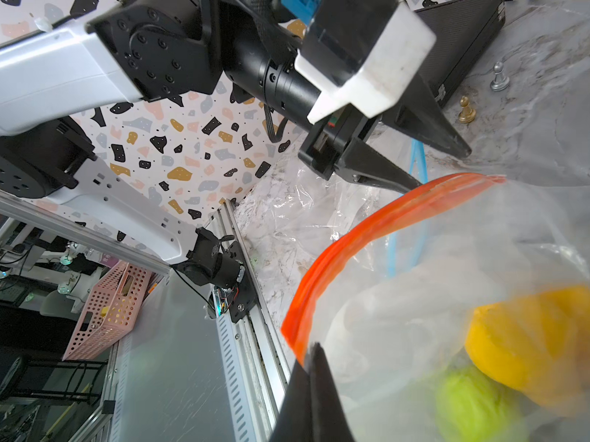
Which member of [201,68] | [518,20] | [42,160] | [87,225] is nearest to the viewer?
[201,68]

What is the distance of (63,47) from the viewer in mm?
216

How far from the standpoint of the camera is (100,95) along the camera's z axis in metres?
0.242

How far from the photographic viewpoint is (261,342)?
45.2cm

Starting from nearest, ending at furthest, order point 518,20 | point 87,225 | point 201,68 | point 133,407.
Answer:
1. point 201,68
2. point 518,20
3. point 133,407
4. point 87,225

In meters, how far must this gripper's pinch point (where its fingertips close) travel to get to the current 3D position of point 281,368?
0.351

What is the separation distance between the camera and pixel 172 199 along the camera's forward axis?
773 mm

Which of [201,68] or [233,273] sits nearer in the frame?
[201,68]

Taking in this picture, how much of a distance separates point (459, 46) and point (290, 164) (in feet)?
1.383

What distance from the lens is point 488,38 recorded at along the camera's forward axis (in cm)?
41.4

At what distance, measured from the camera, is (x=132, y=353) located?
29.18 inches

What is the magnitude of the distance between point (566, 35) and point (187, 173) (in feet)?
2.761

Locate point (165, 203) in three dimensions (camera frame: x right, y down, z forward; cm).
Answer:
(-38.4, -5.0, 77.2)

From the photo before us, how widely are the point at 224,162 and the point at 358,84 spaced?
27.66 inches

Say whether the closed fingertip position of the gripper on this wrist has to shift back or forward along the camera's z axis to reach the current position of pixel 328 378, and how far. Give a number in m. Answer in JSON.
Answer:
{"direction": "back", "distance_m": 0.020}

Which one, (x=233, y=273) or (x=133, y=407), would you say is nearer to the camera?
(x=233, y=273)

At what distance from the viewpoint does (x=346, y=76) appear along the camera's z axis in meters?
0.122

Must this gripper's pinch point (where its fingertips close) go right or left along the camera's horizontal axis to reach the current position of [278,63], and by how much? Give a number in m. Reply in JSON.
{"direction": "left", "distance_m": 0.019}

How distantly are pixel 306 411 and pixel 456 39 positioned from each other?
0.539 m

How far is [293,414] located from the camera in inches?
2.53

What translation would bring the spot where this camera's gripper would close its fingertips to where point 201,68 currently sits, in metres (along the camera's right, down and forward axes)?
(-0.081, -0.165, 0.109)

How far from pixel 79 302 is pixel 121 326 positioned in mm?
621

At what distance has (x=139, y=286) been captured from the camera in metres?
0.866

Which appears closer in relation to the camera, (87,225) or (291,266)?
(291,266)

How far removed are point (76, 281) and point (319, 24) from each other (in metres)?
1.524

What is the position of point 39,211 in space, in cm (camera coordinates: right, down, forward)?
(-59.8, -2.1, 62.5)

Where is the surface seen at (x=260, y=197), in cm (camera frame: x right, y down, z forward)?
(-9.1, -6.0, 69.3)
